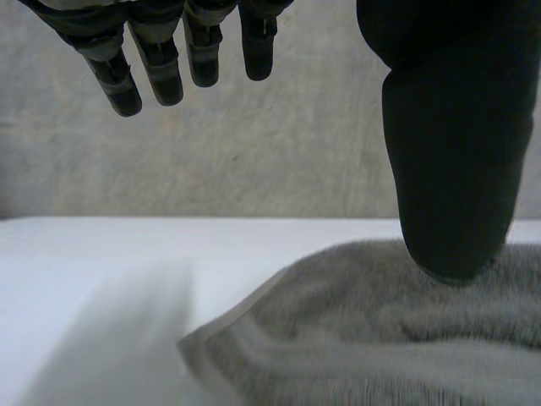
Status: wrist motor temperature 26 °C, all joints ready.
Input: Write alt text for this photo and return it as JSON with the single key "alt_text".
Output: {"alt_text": "Black robotic fingers above a grey cloth lying on a white surface, with a plain grey backdrop behind"}
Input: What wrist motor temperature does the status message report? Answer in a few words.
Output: 26 °C
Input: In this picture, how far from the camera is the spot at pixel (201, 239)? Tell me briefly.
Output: Depth: 46.3 cm.
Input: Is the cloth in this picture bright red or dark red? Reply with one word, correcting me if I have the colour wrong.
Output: Grey
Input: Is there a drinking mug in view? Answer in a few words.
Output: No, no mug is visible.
